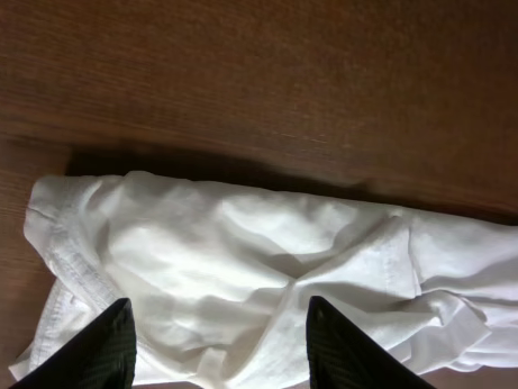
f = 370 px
<question>How far past the fingertips, in the pointing direction, is the white cloth at column 459, row 287? Tell me briefly.</question>
<answer>12.8 cm more.</answer>
<question>Operator check: the white cloth at column 459, row 287 left or right of TCP? Tell me briefly.</question>
<answer>Right for the white cloth at column 459, row 287.</answer>
